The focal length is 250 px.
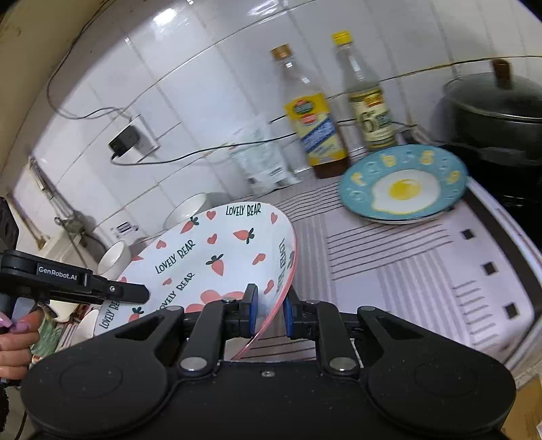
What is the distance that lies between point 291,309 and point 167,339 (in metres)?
0.05

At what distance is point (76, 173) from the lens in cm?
54.8

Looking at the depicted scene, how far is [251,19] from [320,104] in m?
0.22

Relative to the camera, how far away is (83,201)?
0.61 m

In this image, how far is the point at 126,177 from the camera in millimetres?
560

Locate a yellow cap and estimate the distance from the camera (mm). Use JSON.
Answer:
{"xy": [342, 38], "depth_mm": 296}

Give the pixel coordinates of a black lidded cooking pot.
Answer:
(501, 112)

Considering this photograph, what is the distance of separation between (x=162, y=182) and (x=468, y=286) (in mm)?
620

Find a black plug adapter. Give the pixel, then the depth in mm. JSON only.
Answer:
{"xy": [124, 140], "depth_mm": 429}

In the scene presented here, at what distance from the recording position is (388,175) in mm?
367

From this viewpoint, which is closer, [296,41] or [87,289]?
[87,289]

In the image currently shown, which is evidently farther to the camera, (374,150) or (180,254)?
(374,150)

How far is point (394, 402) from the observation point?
40 millimetres

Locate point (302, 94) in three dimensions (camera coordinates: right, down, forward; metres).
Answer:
(0.057, -0.231, 0.370)

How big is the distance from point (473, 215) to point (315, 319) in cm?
28.4

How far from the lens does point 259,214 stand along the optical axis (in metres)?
0.22

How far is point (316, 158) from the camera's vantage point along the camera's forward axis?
43.9 centimetres

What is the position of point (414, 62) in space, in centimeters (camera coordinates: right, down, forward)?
(29.3, -34.2, 35.1)

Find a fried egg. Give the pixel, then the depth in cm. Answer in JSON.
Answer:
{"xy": [403, 186], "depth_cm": 33.1}

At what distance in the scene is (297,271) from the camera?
0.32 metres
